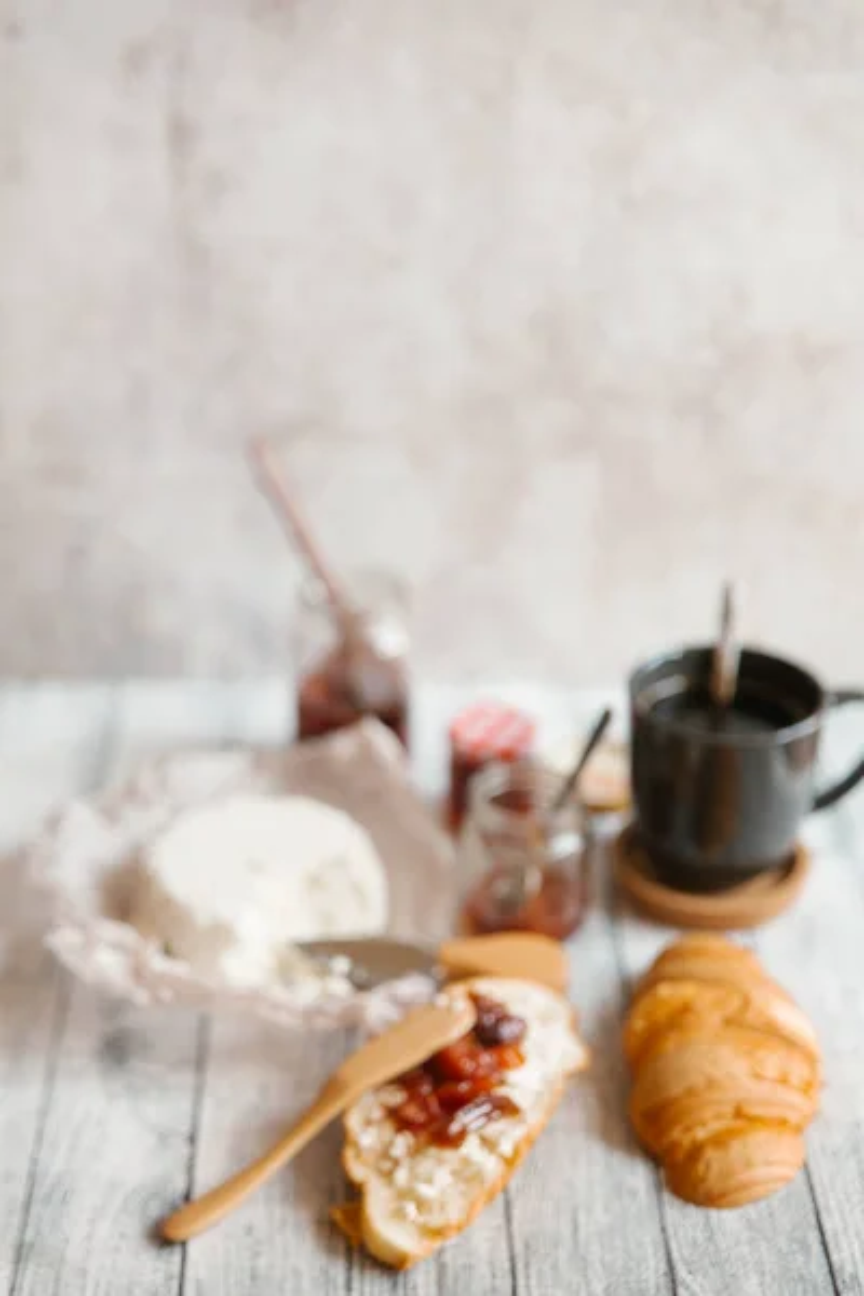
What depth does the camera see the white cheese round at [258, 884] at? 110.2 cm
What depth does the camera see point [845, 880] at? 117.8 cm
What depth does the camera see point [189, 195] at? 125.4 cm
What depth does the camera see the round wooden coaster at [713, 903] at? 113.9 cm
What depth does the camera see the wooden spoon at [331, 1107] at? 100.2 cm
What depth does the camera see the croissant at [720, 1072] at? 100.1 cm
